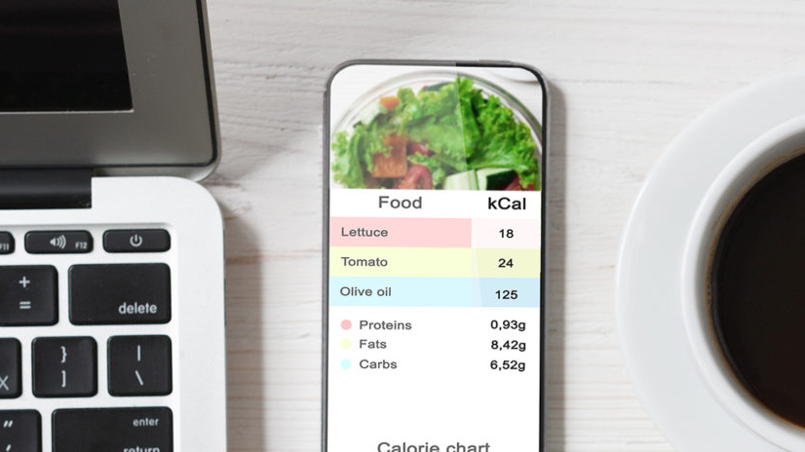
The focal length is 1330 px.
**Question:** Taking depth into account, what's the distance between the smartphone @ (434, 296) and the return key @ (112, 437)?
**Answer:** roughly 9 centimetres

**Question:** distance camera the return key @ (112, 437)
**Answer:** roughly 34 centimetres

